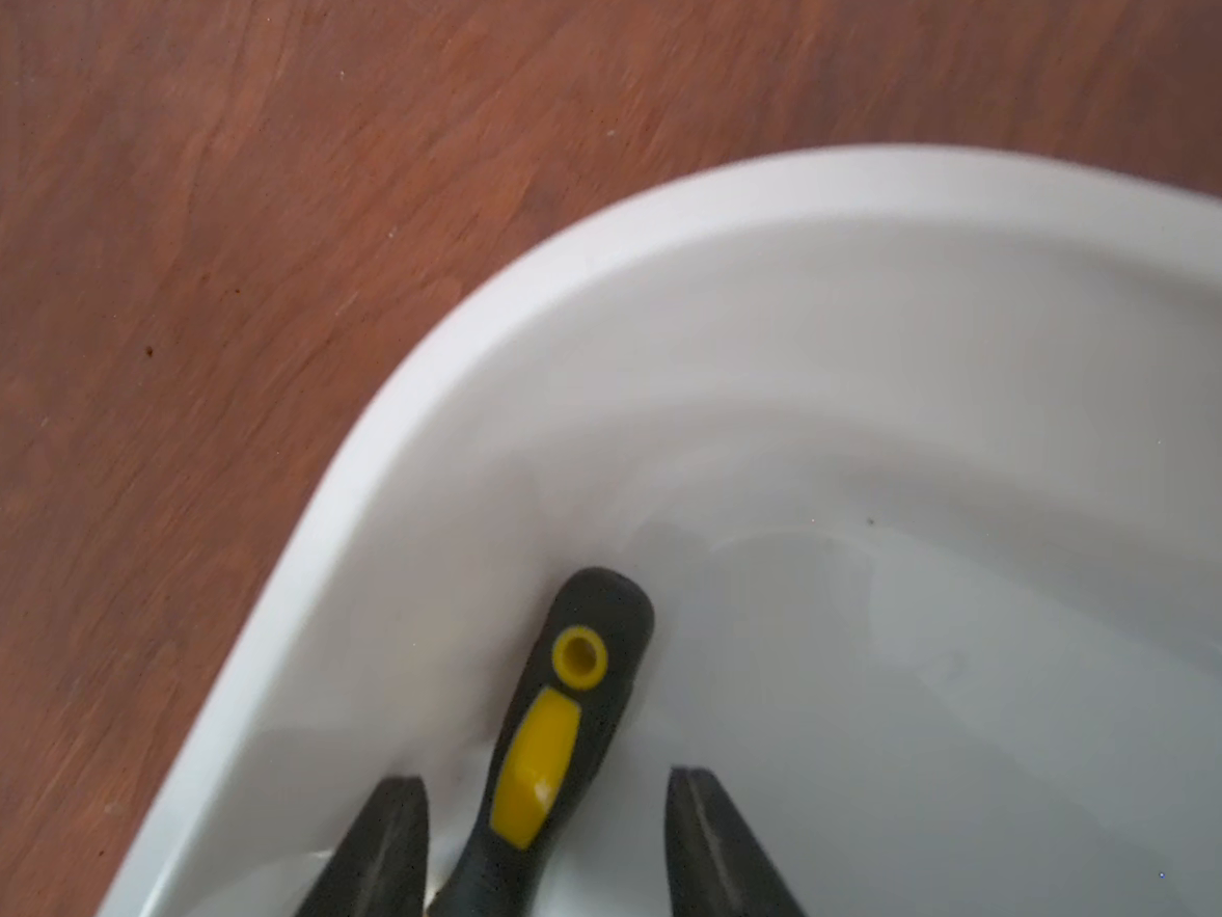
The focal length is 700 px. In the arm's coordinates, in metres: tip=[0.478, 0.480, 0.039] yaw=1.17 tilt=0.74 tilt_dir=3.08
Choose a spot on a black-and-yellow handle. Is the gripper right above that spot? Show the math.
Black-and-yellow handle: at (548, 755)
Spot straight below the gripper: (580, 808)
Gap right in the image ≈ -0.004 m
Gap up in the image ≈ 0.007 m
Image right, in the arm's axes = (cos(yaw), sin(yaw)) = (cos(1.17), sin(1.17)) = (0.390, 0.921)
Image up, in the arm's axes = (-sin(yaw), cos(yaw)) = (-0.921, 0.390)
Move = gap right · image right + gap up · image up = -0.004 · (0.390, 0.921) + 0.007 · (-0.921, 0.390) = (-0.008, -0.001) m
New position = tip + move = (0.478, 0.480) + (-0.008, -0.001) = (0.470, 0.479) m
Length of the move = √((-0.008)² + (-0.001)²) = 0.008 m
Lined up (within 0.02 m)? 0.008 < 0.02, so yes
